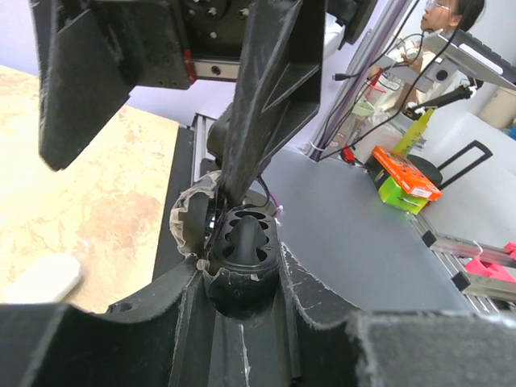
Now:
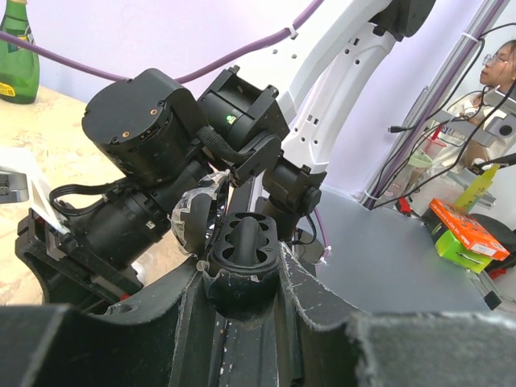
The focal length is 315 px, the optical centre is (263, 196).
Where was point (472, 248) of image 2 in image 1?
[412, 192]
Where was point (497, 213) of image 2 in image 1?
[424, 152]
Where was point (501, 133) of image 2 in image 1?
[438, 78]
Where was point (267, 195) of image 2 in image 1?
[211, 155]
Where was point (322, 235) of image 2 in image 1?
[271, 194]
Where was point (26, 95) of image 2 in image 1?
out of view
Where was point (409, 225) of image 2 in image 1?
[353, 173]
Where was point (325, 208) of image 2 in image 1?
[273, 164]
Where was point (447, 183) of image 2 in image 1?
[388, 130]
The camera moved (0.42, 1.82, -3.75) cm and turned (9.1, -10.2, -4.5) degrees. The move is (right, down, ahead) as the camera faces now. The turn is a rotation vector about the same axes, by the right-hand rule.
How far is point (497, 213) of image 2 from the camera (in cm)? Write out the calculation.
Same point in image 1: (424, 152)
Lens distortion: small
Corrected for the turn = (424, 152) rotated by (-9.1, 10.2, 4.5) degrees = (503, 217)
Shift in x = 503 - 497 = 6 px, too small to triangulate
Depth ≈ 221.8 cm
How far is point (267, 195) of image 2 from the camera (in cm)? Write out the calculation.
Same point in image 1: (211, 155)
Lens distortion: small
Corrected for the turn = (211, 155) rotated by (-9.1, 10.2, 4.5) degrees = (269, 204)
Shift in y = 204 - 195 = 9 px, too small to triangulate
Depth ≈ 66.1 cm
